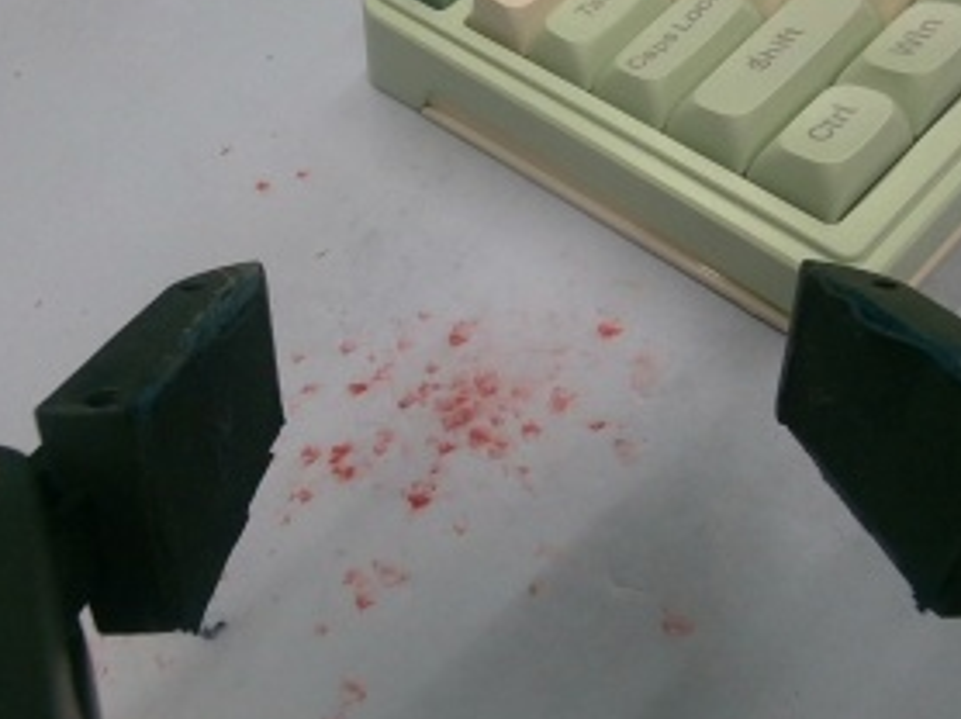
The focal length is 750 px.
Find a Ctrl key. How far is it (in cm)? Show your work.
Pixel: (834, 150)
Edges: (787, 199), (887, 98)
Apparent size = √((887 − 787)² + (199 − 98)²) = 142 px
Actual size ≈ 2.3 cm
Distance from the camera = focal length × actual size ÷ apparent size = 750 × 2.3 ÷ 142 = 12.1 cm
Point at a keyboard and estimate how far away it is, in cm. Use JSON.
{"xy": [782, 105], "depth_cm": 13.2}
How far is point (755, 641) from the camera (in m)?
0.117
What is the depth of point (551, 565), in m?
0.132
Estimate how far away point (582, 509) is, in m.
0.135
